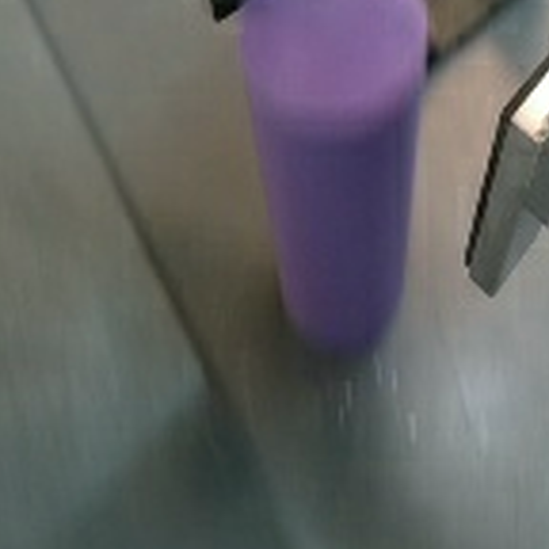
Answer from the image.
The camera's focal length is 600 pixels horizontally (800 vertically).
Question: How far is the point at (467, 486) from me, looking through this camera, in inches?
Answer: It's about 8.0 inches away.

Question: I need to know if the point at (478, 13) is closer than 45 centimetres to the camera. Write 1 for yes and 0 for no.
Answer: 1

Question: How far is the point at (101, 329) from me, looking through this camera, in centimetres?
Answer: Estimated at 20.5 centimetres.

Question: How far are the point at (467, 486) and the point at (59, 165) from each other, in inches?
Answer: 7.1 inches or so.

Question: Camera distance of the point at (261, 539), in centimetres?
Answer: Maybe 19.0 centimetres.

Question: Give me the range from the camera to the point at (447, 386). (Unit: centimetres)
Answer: The point at (447, 386) sits about 21.6 centimetres away.

